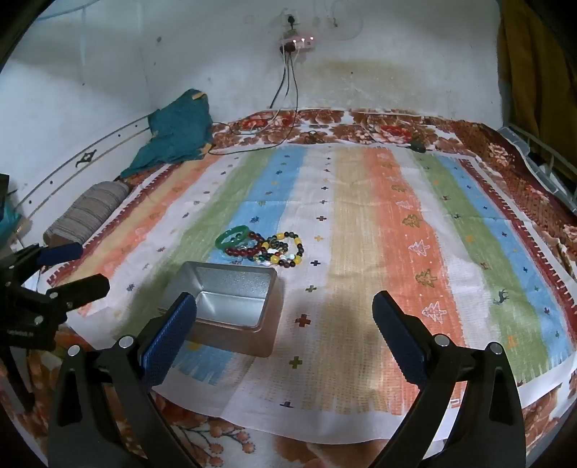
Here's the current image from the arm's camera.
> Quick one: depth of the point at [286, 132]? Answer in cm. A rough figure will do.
About 92 centimeters
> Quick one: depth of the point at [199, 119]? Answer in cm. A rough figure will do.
About 100 centimeters
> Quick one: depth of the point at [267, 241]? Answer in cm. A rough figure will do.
About 41 centimeters
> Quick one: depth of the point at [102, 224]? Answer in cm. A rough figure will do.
About 57 centimeters
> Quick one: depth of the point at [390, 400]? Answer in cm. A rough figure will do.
About 17 centimeters
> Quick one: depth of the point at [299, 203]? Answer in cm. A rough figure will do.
About 50 centimeters
